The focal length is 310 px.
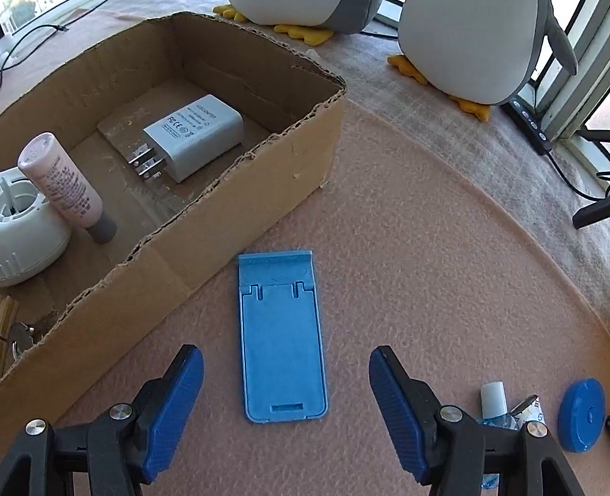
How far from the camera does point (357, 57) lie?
25.3cm

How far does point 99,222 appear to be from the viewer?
134mm

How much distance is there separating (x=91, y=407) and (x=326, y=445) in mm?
115

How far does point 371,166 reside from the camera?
0.615ft

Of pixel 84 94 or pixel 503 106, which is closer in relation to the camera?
pixel 84 94

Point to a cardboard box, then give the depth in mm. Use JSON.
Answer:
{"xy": [233, 200], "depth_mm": 107}

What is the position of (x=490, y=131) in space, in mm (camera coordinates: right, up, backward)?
(162, 103, -226)

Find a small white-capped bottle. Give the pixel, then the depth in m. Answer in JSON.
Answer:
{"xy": [494, 401], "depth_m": 0.121}

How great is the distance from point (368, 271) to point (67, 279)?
0.163m

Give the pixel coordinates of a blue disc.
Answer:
(581,416)

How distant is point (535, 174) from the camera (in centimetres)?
21.1

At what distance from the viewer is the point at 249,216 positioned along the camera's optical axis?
5.03 inches

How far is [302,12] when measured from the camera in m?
0.238

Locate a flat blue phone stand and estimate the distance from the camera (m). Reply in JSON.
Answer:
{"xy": [284, 312], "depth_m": 0.140}

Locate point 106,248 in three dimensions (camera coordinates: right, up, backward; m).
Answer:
(-0.107, 0.001, -0.145)

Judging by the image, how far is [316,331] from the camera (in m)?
0.138

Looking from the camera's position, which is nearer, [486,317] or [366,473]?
[366,473]

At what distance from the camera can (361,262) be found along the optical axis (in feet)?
0.520

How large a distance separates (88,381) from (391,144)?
0.221 meters

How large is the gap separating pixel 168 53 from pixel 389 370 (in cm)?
24.8
